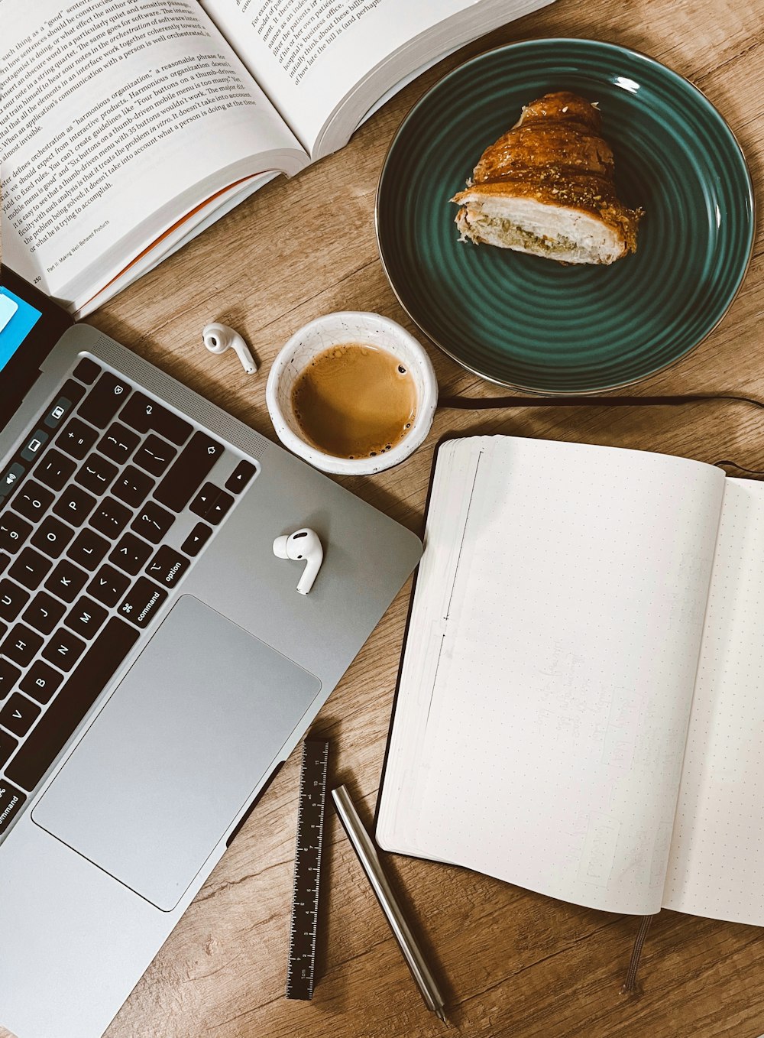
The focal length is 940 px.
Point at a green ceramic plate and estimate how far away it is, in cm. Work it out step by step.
Location: (551, 295)
Edges: (377, 229), (751, 217)
Apparent span = sqrt((751 - 377)^2 + (229 - 217)^2) = 374 px
True span: about 18.5 cm
Distance = focal length * true span / apparent span = 940 * 18.5 / 374 = 46.5 cm
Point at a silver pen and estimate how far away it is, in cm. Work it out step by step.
Location: (387, 900)
Edges: (338, 786), (443, 1020)
Apparent span = sqrt((443 - 338)^2 + (1020 - 786)^2) = 256 px
True span: about 13.1 cm
Distance = focal length * true span / apparent span = 940 * 13.1 / 256 = 48.1 cm
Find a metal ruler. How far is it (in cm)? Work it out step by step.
Location: (307, 870)
Edges: (299, 997), (315, 739)
Apparent span = sqrt((315 - 299)^2 + (997 - 739)^2) = 258 px
True span: about 13.2 cm
Distance = focal length * true span / apparent span = 940 * 13.2 / 258 = 48.1 cm
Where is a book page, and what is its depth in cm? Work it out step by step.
Location: (560, 669)
Edges: (522, 886), (597, 449)
Apparent span = sqrt((597 - 522)^2 + (886 - 449)^2) = 443 px
True span: about 21.3 cm
Distance = focal length * true span / apparent span = 940 * 21.3 / 443 = 45.2 cm
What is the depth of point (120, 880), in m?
0.460
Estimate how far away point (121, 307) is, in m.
0.494
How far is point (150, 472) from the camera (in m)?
0.468
